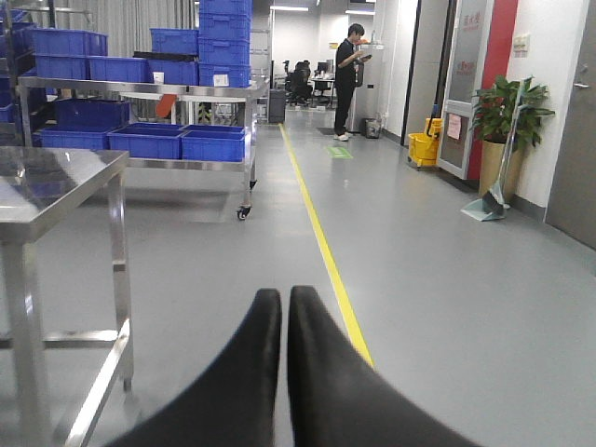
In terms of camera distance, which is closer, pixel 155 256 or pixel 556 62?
pixel 155 256

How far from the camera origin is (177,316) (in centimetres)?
191.4

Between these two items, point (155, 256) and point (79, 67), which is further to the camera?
point (79, 67)

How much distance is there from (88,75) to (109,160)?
6.982 feet

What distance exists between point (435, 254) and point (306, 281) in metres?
0.884

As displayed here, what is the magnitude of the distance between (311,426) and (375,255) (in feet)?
8.653

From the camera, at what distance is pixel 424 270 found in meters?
2.477

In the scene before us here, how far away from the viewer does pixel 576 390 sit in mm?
1588

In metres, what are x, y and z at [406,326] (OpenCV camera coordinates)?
(0.489, 0.513, 1.927)

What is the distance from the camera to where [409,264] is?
8.370ft

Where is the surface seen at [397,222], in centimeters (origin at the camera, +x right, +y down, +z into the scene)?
(75.9, 13.2, 323.2)

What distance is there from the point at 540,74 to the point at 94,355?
3472 mm

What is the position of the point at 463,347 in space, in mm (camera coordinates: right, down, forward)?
(676, 561, 1801)

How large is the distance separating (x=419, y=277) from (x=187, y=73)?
1932mm

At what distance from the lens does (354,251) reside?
2.676m

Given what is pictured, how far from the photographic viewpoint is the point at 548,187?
130.32 inches

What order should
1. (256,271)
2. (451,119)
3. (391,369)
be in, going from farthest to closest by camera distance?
(451,119)
(256,271)
(391,369)

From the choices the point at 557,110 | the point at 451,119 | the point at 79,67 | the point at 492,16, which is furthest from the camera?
the point at 451,119

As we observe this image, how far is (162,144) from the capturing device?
3.010m

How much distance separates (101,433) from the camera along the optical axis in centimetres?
130.3

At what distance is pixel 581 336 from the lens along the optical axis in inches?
76.10

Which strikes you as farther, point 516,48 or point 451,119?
point 451,119

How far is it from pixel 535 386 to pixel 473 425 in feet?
1.134
